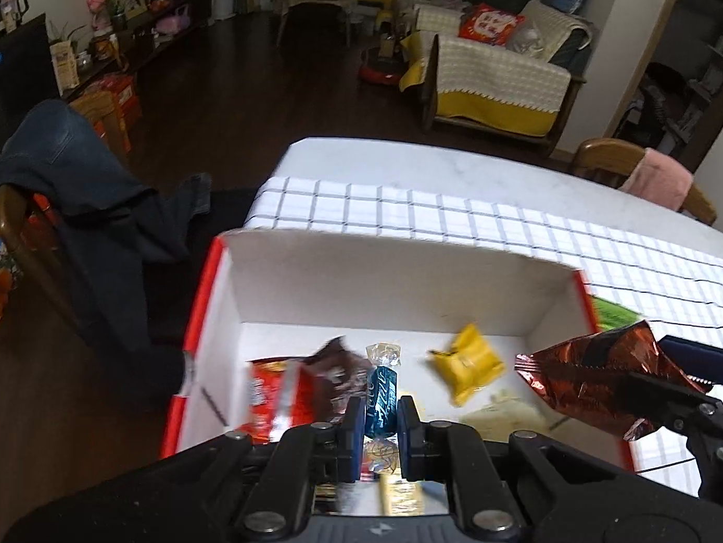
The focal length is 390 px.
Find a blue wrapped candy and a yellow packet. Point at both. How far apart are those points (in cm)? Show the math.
Blue wrapped candy: pixel (382, 404), depth ≈ 14.3 cm
Yellow packet: pixel (467, 367), depth ≈ 31.8 cm
Gap in the image plane ≈ 7.3 cm
Depth gap = 31.8 − 14.3 = 17.5 cm
Straight-line distance = √(gap in the image plane² + depth gap²) = √(7.3² + 17.5²) = 19.0 cm
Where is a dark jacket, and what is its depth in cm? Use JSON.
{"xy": [87, 195], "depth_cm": 50.7}
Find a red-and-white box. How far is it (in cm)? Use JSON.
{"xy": [384, 263], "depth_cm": 28.4}
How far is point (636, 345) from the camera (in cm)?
16.3
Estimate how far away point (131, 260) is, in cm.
63.3
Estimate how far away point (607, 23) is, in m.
1.321
